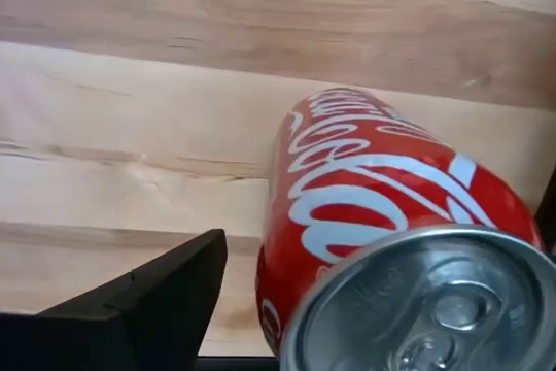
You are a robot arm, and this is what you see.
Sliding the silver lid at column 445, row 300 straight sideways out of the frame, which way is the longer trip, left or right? left
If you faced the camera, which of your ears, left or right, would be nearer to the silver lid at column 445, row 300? left
